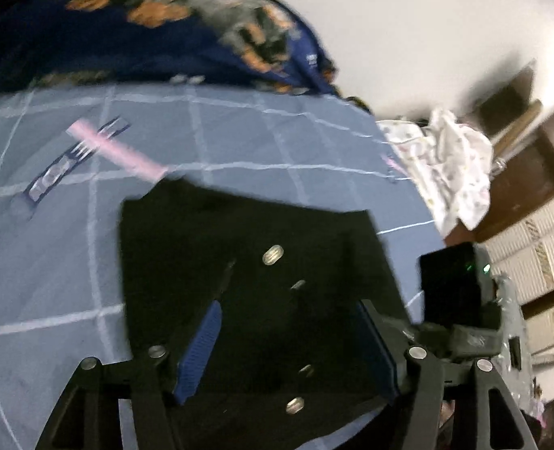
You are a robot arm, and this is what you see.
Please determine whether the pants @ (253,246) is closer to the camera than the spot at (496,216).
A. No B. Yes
B
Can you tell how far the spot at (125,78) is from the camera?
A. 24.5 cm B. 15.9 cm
A
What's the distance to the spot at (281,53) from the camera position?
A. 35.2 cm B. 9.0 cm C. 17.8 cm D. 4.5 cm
A
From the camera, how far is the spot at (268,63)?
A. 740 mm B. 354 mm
B
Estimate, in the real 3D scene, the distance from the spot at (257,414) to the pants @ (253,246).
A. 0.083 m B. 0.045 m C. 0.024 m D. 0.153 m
D
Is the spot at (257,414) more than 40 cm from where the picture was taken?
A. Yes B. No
B
